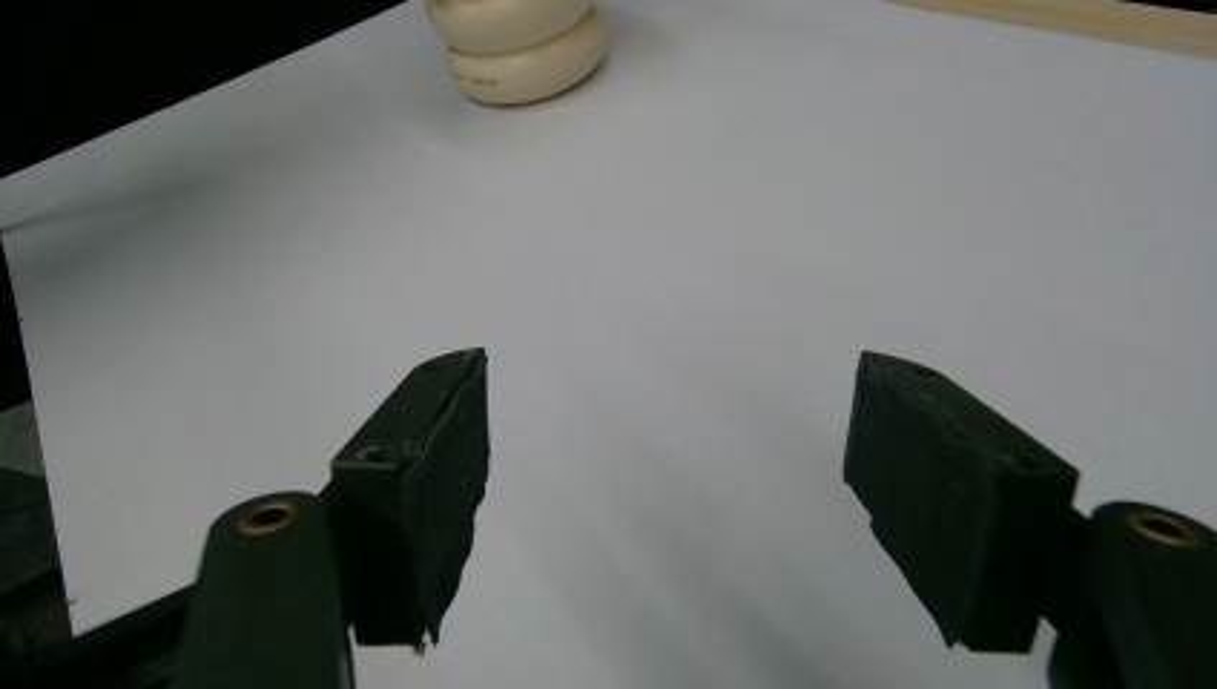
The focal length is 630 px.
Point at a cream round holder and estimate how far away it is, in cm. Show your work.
Location: (526, 44)
Edge pixels: (449, 51), (604, 51)
Apparent size = 604 - 449 = 155 px
Actual size ≈ 9.2 cm
Depth = focal length · actual size / apparent size = 630 · 9.2 / 155 = 37.4 cm
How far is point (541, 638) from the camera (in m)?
0.174
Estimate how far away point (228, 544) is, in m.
0.062
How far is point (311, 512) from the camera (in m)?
0.067
